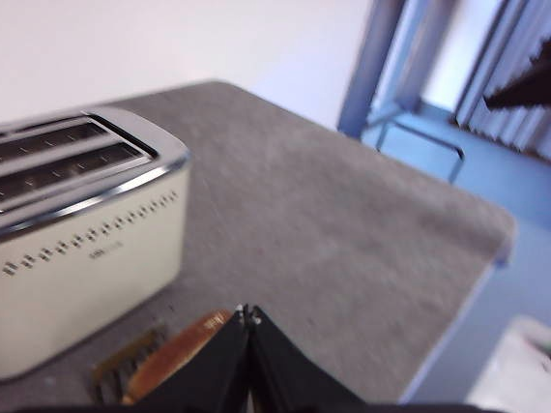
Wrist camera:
Q: In the camera view, which way is the toaster from the bread: left or right?
a) left b) right
A: a
Q: To reach the rack @ <127, 361>, which is stationary, would the bread move closer to the camera or farther from the camera?
a) farther b) closer
A: a
Q: Toward the bread in the image: is the toaster moved up or down?
a) down b) up
A: a
Q: Is the tool center point of the end effector to the left of the rack @ <127, 361>?
a) No b) Yes
A: a
Q: To place the rack @ <127, 361> at the toaster, would a person move it down or up in the picture?
a) down b) up
A: b
